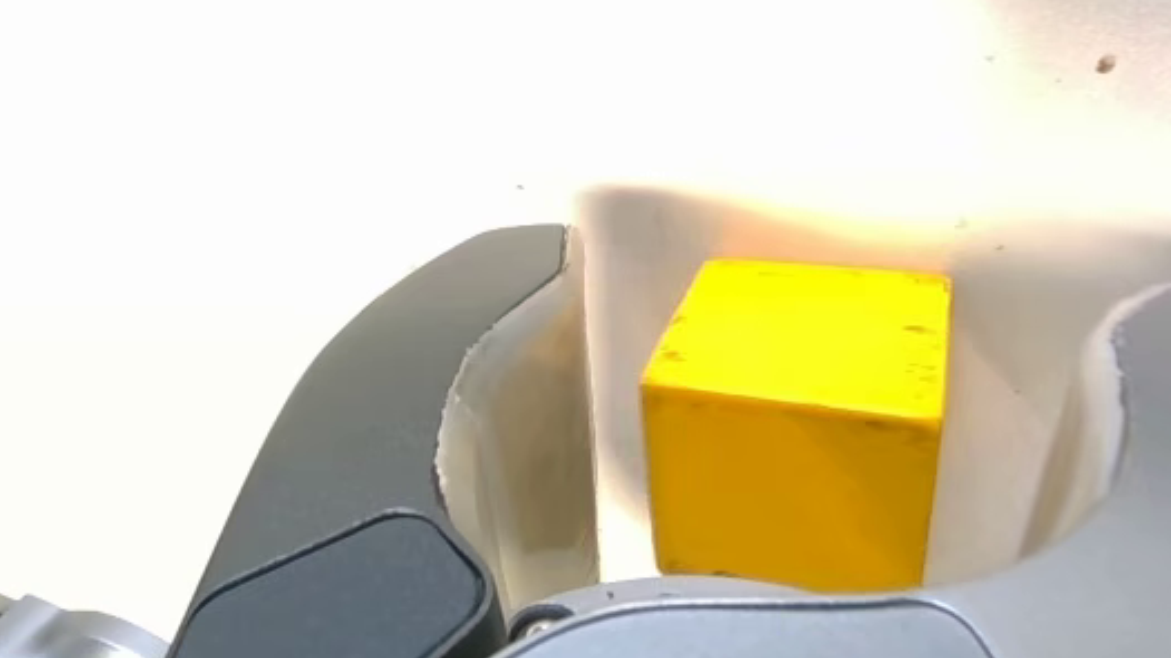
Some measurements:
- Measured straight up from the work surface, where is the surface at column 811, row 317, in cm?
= 2.3
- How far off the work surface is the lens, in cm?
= 13.7
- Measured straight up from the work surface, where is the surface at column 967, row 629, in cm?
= 9.3
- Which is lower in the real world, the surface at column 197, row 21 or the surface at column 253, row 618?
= surface at column 197, row 21
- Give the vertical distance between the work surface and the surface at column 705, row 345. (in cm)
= 3.4
